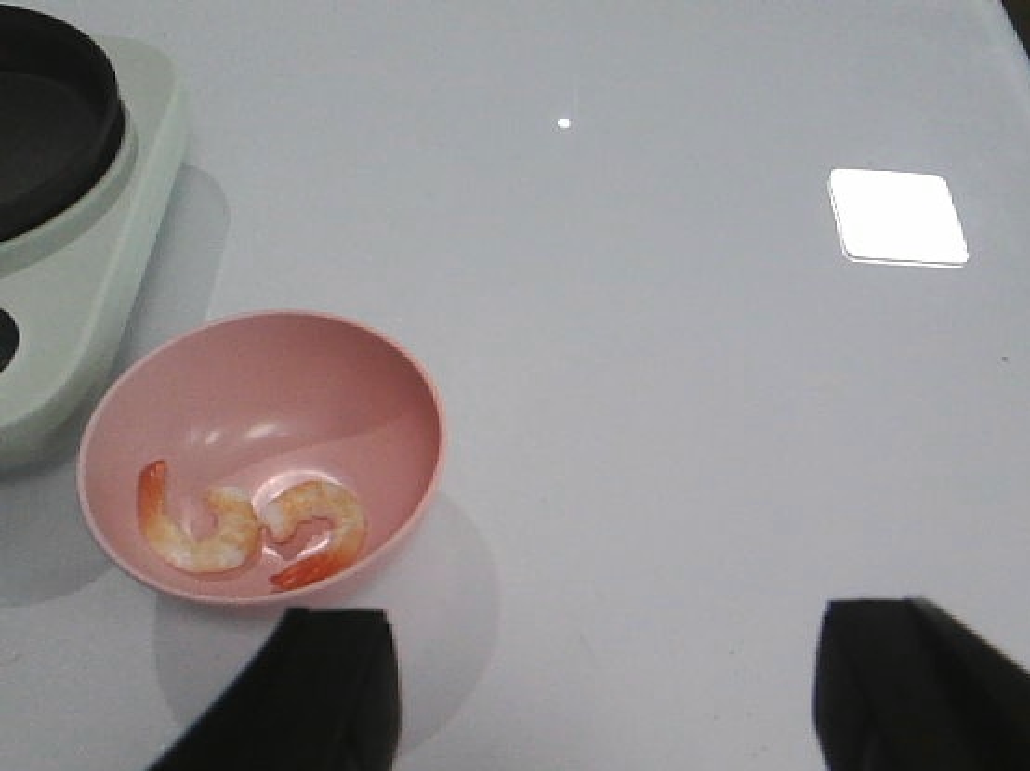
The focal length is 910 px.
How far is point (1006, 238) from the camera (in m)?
0.545
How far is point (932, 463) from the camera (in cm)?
44.9
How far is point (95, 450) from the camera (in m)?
0.344
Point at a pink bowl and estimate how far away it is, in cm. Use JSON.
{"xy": [263, 404], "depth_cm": 40.0}
